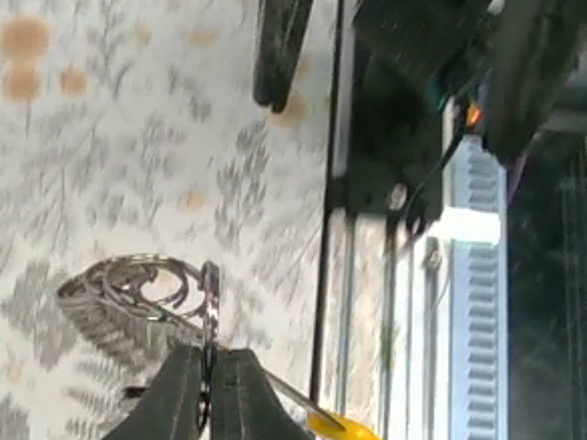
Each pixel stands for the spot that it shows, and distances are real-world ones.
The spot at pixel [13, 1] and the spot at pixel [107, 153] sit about 15.6 centimeters from each other.
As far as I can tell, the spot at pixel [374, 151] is 58.9 centimeters from the camera.
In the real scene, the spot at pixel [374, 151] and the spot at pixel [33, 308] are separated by 27.0 centimeters, point to point.
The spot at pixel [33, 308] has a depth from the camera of 51.7 centimeters.
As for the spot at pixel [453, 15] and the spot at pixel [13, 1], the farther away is the spot at pixel [13, 1].
